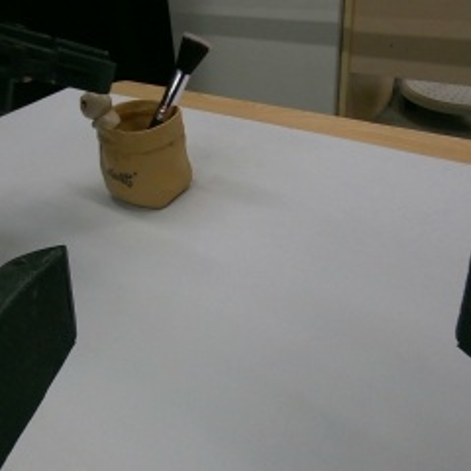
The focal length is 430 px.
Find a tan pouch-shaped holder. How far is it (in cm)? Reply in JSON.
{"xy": [146, 161], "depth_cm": 36.2}
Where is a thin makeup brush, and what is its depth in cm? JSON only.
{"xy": [195, 48], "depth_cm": 35.7}
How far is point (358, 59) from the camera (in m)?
1.456
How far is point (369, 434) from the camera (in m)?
0.212
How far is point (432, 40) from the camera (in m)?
1.290
